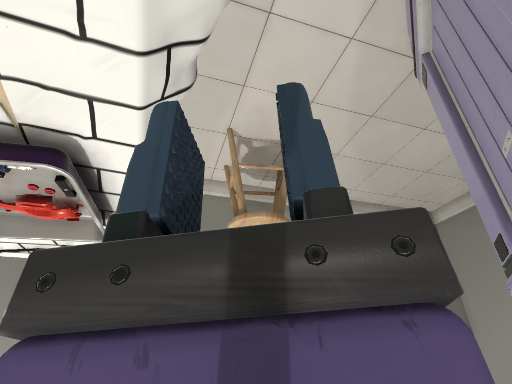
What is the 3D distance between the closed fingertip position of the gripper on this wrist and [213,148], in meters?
1.454

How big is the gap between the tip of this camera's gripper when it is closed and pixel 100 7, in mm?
171

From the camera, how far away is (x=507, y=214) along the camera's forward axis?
2.002ft

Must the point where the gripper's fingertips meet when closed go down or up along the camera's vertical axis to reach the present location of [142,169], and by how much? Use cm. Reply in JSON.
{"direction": "down", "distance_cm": 2.0}

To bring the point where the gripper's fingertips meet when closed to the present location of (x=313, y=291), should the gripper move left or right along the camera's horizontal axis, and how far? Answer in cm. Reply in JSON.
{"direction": "right", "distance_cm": 2.0}

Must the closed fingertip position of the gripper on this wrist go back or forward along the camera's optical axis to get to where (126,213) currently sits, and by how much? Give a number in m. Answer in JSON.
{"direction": "back", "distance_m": 0.045}

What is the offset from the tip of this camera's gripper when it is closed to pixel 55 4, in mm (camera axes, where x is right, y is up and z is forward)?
(-133, 106, 85)

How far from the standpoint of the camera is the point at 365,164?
171.0cm

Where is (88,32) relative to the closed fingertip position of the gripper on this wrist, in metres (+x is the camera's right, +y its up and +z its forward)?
(-0.120, 0.095, 0.102)

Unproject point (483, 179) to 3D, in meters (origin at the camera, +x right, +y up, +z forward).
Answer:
(0.497, 0.027, 0.658)

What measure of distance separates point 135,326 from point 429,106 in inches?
60.99

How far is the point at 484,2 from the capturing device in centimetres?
47.5

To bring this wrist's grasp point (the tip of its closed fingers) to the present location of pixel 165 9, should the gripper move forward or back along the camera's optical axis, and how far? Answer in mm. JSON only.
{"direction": "forward", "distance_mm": 102}

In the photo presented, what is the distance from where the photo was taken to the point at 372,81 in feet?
3.958

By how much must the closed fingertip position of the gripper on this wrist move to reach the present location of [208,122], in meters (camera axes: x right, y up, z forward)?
(-0.210, 0.293, 1.259)

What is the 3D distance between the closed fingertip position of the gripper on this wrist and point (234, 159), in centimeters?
124.5

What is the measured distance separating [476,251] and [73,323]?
7.792 feet

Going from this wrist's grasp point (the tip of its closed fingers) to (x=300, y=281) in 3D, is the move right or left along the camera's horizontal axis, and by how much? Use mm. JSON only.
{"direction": "right", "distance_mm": 17}

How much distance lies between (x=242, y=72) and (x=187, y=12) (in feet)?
3.160

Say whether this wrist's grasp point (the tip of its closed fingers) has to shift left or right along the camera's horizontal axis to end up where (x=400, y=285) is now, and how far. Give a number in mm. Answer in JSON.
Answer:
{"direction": "right", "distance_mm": 36}
